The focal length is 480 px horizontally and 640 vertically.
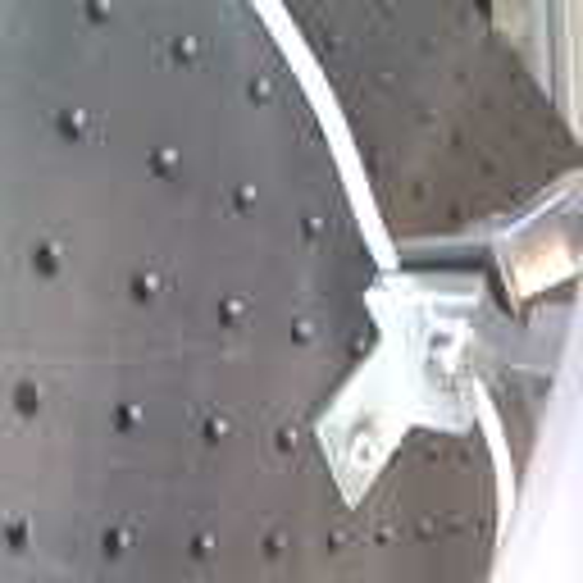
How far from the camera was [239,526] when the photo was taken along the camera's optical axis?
132mm

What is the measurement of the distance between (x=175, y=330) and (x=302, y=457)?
0.168ft

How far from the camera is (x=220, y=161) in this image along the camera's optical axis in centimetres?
12.9

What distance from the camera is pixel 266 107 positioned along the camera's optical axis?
138 mm

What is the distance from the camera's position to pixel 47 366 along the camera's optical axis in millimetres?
102

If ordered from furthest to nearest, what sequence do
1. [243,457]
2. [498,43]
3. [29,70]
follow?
[498,43], [243,457], [29,70]

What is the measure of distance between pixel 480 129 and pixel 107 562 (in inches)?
7.80

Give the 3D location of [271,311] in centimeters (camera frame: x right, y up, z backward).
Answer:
(-0.5, -0.4, -13.9)

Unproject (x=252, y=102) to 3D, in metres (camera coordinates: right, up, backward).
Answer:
(-0.010, 0.042, -0.135)

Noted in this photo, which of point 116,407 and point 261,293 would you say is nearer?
point 116,407

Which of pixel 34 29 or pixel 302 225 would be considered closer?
pixel 34 29

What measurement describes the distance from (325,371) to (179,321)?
0.05 meters

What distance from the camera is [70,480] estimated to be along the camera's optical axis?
0.10 metres

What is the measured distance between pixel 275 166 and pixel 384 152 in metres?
0.05

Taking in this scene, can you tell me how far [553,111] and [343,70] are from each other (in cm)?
18.3

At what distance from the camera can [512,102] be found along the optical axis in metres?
0.23

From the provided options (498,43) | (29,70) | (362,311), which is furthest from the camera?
(498,43)

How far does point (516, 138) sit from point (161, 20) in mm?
189

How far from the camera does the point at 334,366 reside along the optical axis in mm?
153

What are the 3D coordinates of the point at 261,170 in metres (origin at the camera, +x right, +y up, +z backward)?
(-0.008, 0.027, -0.137)

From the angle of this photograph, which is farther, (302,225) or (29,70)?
(302,225)

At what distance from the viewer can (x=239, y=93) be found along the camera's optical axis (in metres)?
0.13

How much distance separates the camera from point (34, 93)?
0.327 feet
